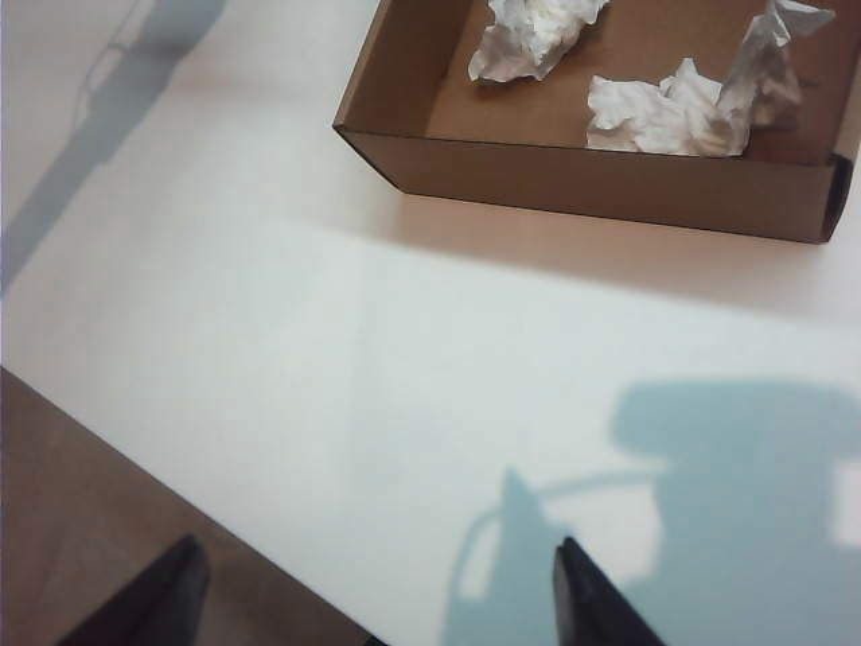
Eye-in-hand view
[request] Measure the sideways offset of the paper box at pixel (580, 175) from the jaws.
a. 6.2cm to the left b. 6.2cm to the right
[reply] b. 6.2cm to the right
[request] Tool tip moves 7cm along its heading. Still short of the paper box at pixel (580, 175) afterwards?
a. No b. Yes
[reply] b. Yes
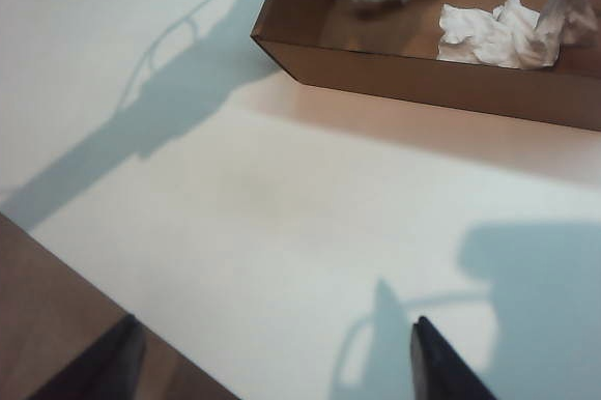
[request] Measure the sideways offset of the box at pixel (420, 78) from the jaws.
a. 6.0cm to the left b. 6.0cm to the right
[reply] b. 6.0cm to the right
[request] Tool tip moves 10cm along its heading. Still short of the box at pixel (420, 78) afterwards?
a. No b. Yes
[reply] b. Yes
